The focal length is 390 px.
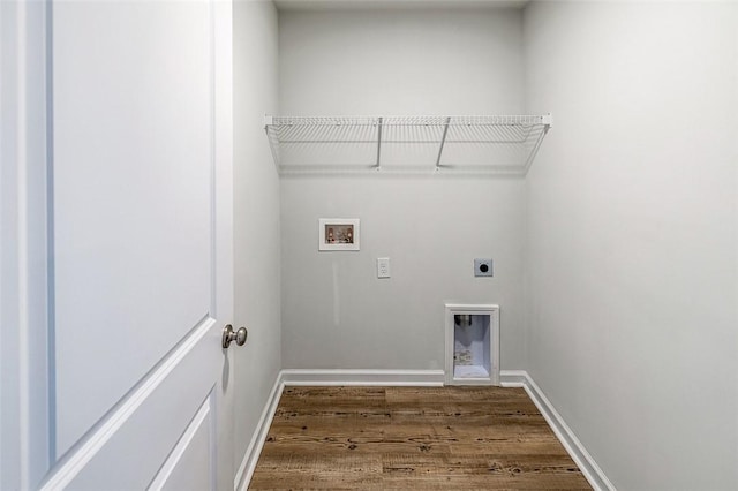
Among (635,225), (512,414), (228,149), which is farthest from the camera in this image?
(512,414)

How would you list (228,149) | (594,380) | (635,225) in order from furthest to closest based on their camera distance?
(594,380), (635,225), (228,149)

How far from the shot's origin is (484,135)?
247 centimetres

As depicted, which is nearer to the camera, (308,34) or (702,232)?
(702,232)

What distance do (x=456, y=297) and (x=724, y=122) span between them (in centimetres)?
167

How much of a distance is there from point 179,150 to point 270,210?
4.92ft

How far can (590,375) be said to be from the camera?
5.72ft

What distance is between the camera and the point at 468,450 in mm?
1910

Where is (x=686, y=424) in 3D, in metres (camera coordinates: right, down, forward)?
(0.98, 0.55, 1.20)

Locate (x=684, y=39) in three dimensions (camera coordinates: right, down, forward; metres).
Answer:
(0.97, -0.63, 1.20)

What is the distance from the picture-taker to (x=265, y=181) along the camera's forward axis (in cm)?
212

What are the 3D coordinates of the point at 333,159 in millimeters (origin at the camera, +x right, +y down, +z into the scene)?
(-224, -548, 2477)

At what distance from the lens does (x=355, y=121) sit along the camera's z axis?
2.41 meters

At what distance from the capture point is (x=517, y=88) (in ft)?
8.03

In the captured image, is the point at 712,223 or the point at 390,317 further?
the point at 390,317

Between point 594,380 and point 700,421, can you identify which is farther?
point 594,380

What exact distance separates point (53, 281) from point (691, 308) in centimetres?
153

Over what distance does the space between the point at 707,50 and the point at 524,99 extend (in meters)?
1.38

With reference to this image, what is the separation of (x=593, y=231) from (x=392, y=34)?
167 cm

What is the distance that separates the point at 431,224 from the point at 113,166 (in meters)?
2.10

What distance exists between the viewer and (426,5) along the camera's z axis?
2.36m

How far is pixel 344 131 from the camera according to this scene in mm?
2459

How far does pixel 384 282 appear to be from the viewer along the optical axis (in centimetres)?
253
